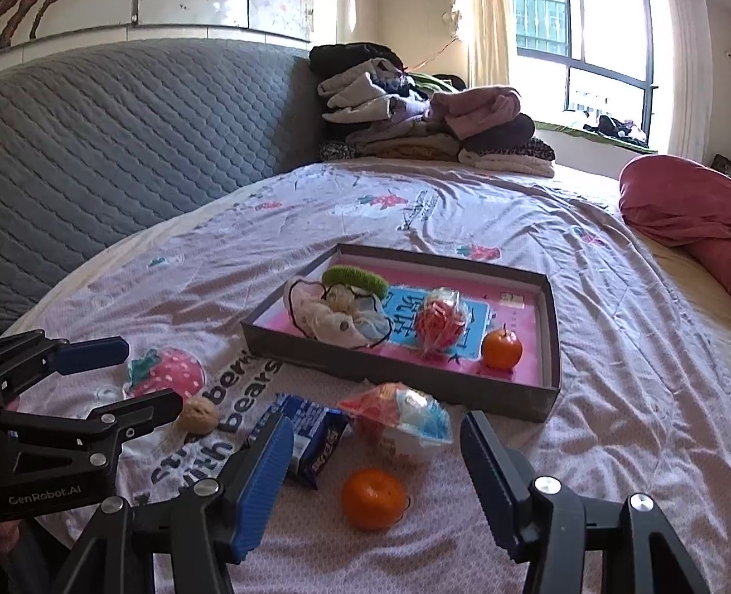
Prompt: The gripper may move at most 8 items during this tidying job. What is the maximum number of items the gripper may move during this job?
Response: The gripper may move at most 8 items.

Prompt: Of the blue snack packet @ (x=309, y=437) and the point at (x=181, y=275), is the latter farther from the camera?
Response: yes

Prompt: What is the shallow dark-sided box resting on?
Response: The patterned bed sheet

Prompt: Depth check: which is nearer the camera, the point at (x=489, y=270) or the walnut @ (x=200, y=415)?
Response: the walnut @ (x=200, y=415)

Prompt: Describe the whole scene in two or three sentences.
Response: Black gripper jaws with blue pads reach over a bed covered with a patterned sheet. A shallow box with a pink inside holds several small items, and more items, including snack packets and an orange fruit, lie on the sheet in front of it. Behind are a grey quilted headboard, a pile of folded clothes and a bright window.

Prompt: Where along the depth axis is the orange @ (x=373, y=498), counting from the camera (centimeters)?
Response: 17.6 cm

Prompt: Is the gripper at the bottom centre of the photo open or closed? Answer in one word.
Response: Open

